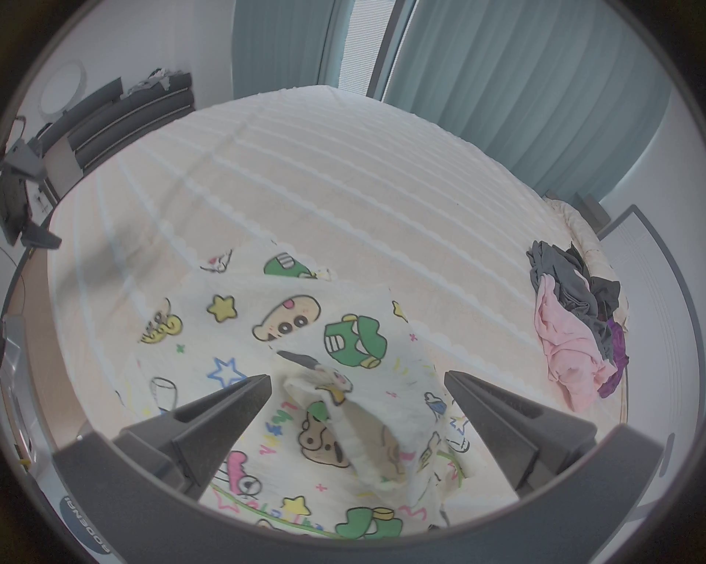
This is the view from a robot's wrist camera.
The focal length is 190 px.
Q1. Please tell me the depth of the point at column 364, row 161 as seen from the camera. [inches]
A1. around 13.5in

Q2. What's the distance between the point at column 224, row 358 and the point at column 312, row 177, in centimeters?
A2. around 28.1cm

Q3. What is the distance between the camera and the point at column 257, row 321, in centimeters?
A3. around 12.8cm

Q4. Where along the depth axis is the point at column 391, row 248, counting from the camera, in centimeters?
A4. around 23.9cm

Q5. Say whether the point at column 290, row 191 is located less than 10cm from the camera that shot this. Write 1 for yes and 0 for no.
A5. 0

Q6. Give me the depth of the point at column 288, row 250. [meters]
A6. around 0.204m

